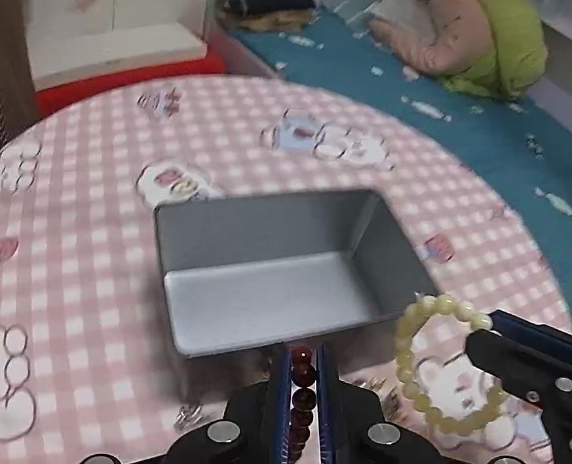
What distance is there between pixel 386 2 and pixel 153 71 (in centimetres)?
96.1

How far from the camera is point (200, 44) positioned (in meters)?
1.286

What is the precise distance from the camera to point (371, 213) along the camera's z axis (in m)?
0.272

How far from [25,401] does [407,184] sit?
0.372 metres

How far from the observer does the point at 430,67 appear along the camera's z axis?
1.347m

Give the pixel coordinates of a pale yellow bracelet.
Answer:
(426, 365)

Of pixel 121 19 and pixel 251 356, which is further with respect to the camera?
pixel 121 19

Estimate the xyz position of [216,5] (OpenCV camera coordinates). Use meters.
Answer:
(-0.282, -0.894, 1.406)

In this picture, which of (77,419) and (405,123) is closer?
(77,419)

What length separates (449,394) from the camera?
24.1 centimetres

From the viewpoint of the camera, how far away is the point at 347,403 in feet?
0.293

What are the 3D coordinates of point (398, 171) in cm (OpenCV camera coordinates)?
(11.5, -6.3, 40.4)

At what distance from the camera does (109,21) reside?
50.68 inches

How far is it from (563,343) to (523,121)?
1548 millimetres

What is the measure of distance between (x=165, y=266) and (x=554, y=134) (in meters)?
1.655

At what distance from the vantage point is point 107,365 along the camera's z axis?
0.710 ft

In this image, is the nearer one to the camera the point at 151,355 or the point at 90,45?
the point at 151,355

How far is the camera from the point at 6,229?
26.6cm
